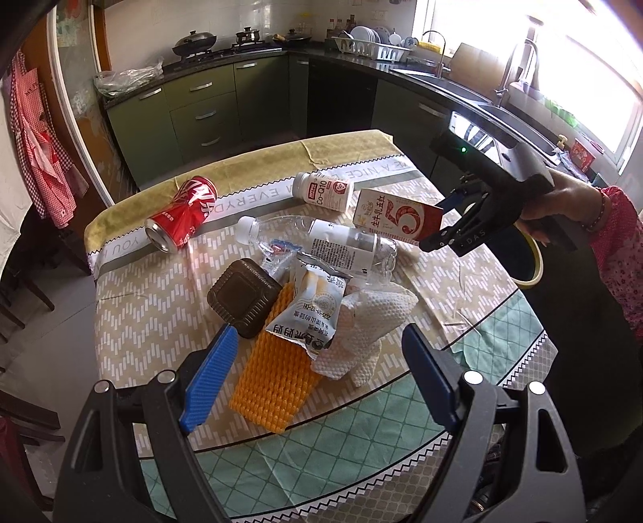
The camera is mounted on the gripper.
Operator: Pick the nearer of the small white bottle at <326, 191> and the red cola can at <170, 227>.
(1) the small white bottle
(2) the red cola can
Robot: 2
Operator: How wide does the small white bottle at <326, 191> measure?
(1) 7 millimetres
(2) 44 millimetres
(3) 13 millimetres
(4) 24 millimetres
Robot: 2
